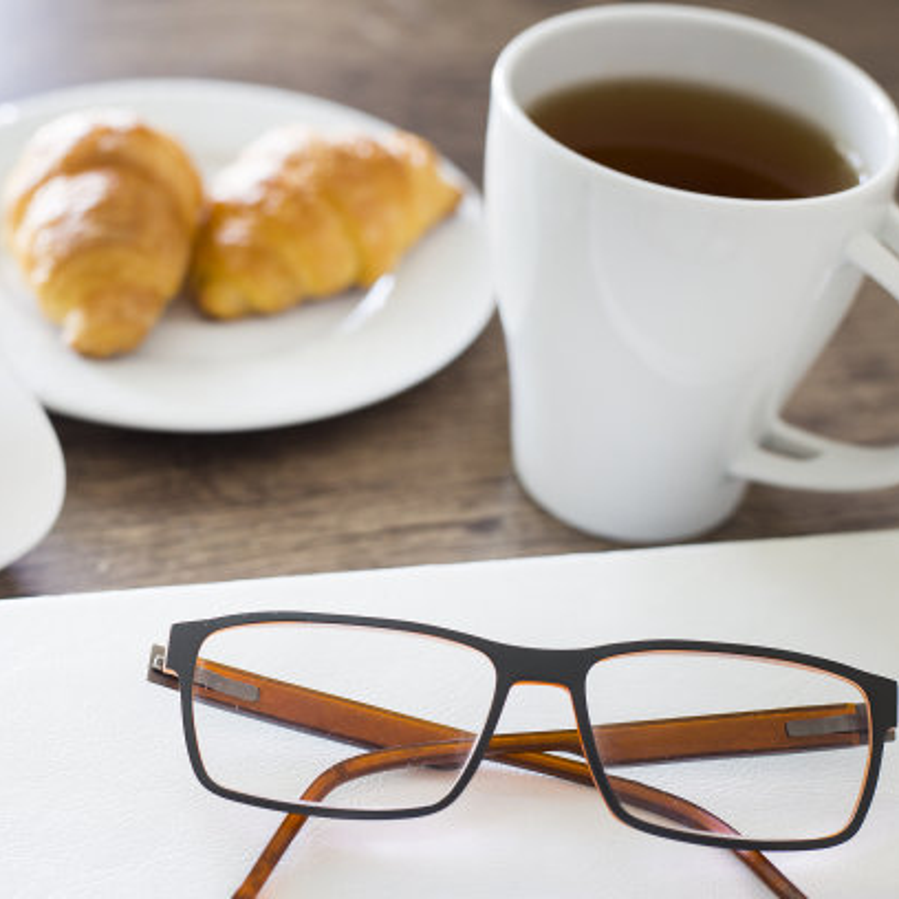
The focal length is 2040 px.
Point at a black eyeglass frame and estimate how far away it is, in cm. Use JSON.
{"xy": [536, 673], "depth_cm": 39.0}
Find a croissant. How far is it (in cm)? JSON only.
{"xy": [313, 217], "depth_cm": 52.8}
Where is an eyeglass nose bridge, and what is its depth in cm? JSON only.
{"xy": [543, 668], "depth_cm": 39.1}
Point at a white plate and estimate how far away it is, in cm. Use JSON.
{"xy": [186, 340], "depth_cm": 51.7}
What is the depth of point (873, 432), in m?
0.505
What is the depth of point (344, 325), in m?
0.526
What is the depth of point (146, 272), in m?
0.508
